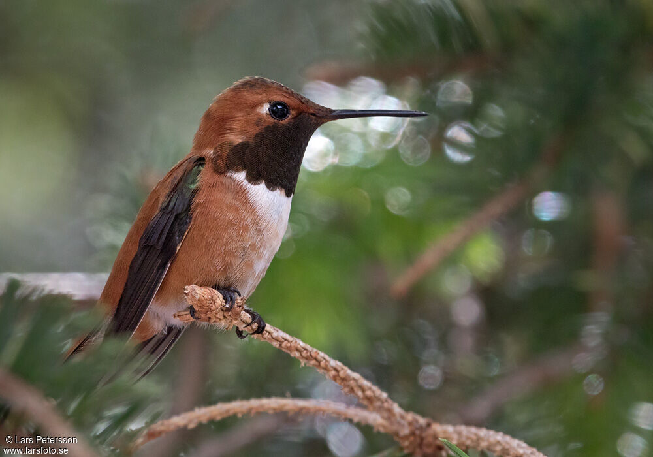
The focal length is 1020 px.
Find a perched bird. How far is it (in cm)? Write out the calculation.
Position in the image: (214, 213)
Opposite edges: (70, 354), (300, 96)
Span in the image = √((300 − 70)² + (354 − 96)²) = 346 px
Physical span ≈ 6.0 cm
Distance = focal length × physical span ÷ span in the image = 1020 × 6.0 ÷ 346 = 17.7 cm
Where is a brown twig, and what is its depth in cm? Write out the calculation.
Position in the image: (264, 407)
Opposite edges: (136, 441), (385, 421)
Span in the image = √((385 − 136)² + (441 − 421)²) = 250 px
Physical span ≈ 3.5 cm
Distance = focal length × physical span ÷ span in the image = 1020 × 3.5 ÷ 250 = 14.3 cm
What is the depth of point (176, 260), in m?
0.174
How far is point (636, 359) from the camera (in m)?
0.184
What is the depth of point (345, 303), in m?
0.199
